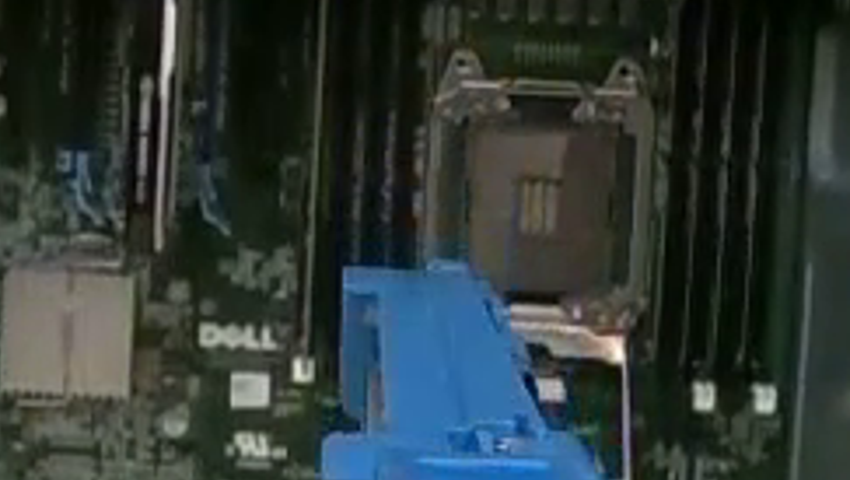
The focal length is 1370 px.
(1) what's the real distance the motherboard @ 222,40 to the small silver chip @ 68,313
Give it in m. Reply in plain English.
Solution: Straight-line distance, the motherboard @ 222,40 to the small silver chip @ 68,313: 0.11 meters.
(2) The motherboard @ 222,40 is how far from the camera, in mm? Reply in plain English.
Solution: The depth of the motherboard @ 222,40 is 463 millimeters.
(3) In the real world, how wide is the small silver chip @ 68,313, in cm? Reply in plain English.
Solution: Measured across, the small silver chip @ 68,313 comes to 4 centimeters.
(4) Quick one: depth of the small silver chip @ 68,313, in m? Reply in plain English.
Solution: The estimated depth of the small silver chip @ 68,313 from the camera is 0.46 meters.
